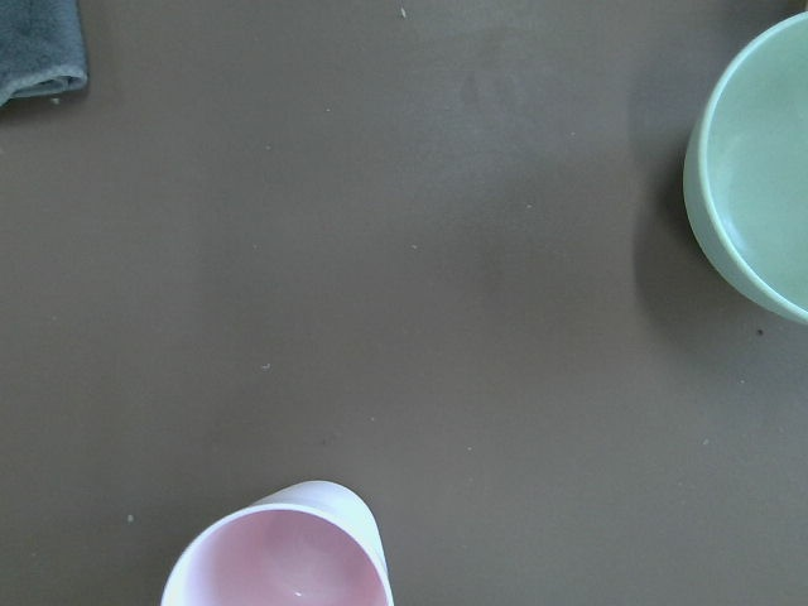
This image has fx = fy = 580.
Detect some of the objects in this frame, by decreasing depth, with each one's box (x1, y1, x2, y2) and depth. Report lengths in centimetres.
1. light green bowl: [684, 13, 808, 323], 28.3 cm
2. dark gray cloth: [0, 0, 87, 105], 27.9 cm
3. pink cup: [162, 481, 394, 606], 27.0 cm

